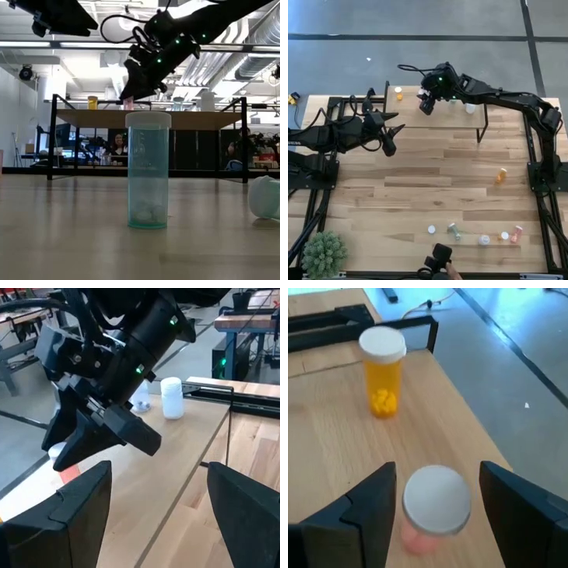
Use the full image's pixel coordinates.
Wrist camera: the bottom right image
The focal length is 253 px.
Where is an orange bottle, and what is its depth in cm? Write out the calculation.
Pixel: (380, 372)
Edges: (364, 374), (402, 368)
Size in pixels = √((402 − 364)² + (374 − 368)²) = 38 px
Physical size ≈ 2.4 cm
Distance = focal length × physical size / size in pixels = 253 × 2.4 / 38 = 16.0 cm
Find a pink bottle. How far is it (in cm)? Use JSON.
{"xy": [432, 506], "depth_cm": 9.2}
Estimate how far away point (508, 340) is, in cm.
192.4
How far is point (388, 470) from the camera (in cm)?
9.4
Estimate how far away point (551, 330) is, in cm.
207.0
